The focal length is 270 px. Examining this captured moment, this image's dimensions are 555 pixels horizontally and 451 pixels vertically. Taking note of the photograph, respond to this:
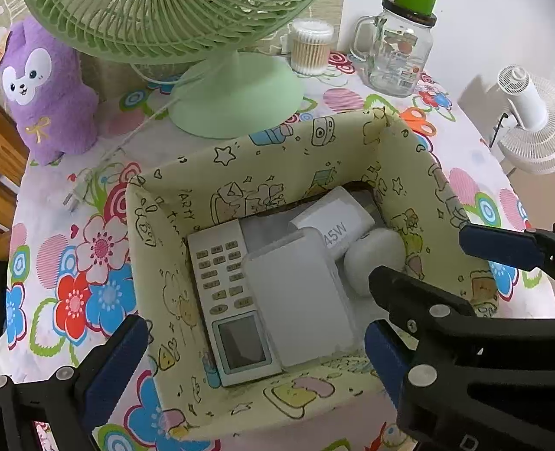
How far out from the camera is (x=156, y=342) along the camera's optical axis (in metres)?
0.108

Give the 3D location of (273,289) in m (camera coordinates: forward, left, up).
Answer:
(0.164, 0.002, -0.040)

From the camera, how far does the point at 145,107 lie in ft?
1.017

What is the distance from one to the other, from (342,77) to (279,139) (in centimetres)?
26.1

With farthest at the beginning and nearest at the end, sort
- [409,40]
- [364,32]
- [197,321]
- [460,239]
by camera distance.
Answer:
[364,32] > [409,40] > [197,321] > [460,239]

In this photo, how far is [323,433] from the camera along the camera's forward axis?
6.43 inches

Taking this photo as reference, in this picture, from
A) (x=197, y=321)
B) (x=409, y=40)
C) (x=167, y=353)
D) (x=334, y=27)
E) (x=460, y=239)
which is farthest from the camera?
(x=334, y=27)

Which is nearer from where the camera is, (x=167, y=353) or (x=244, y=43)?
(x=167, y=353)

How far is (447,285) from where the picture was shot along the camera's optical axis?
0.156 metres

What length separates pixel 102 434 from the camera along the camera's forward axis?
0.147 meters

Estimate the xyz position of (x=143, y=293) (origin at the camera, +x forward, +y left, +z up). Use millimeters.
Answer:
(117, 66, -33)

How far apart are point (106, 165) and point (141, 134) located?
0.058m

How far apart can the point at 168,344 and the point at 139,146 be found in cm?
25.3

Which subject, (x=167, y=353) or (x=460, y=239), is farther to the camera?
(x=460, y=239)

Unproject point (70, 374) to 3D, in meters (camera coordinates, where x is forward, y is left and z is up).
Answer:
(0.056, 0.066, -0.047)

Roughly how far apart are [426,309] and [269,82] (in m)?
0.305

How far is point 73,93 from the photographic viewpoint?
0.222 m

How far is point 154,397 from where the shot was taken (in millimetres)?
170

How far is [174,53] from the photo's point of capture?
0.158m

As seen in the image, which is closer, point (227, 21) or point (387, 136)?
point (227, 21)

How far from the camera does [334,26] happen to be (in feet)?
1.115

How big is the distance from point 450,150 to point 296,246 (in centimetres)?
27.9

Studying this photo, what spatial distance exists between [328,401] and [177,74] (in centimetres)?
41.5
